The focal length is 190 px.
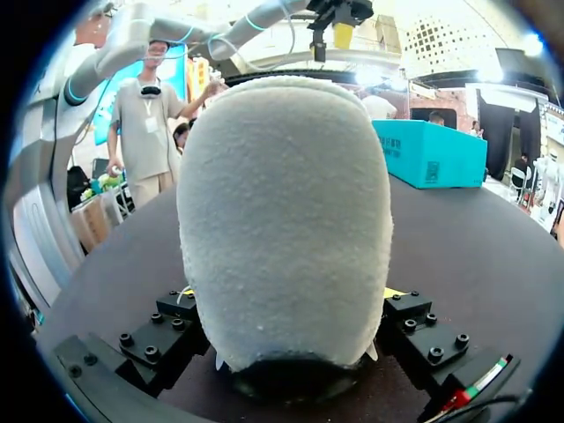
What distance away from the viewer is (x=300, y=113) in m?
0.041

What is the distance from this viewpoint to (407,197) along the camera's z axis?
281 mm

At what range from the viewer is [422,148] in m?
0.282

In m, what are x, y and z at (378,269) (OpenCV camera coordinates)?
(0.024, 0.015, 0.048)

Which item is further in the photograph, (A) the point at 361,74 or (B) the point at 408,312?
(A) the point at 361,74

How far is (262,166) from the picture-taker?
42mm

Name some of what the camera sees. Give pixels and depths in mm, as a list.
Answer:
- shoe (284, 220): 44 mm

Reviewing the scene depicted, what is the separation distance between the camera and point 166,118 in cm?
86.5

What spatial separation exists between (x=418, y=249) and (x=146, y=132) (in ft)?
3.939

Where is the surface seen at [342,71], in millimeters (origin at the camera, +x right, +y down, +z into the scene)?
(1469, -4485, 4307)

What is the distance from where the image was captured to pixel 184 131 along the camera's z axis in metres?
1.486

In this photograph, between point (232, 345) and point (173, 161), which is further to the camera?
point (173, 161)

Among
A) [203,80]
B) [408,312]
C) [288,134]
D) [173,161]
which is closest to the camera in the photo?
[288,134]

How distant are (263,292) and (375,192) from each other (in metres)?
0.039

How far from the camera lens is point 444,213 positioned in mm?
221

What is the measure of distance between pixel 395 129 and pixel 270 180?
443 mm

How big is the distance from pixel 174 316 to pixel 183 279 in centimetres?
10.1

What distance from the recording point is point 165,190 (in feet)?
1.488
